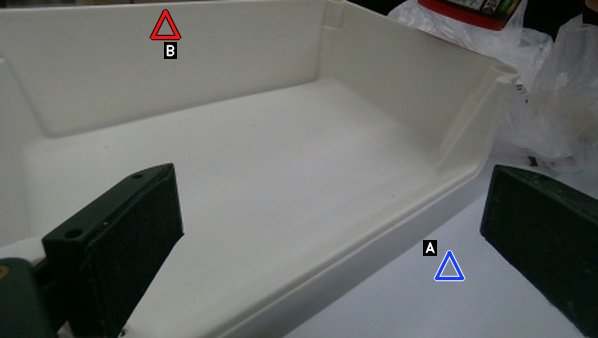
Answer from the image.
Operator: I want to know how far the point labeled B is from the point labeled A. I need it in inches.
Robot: 10.0
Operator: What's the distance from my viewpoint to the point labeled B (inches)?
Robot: 8.9
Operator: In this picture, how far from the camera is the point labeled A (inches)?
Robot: 7.1
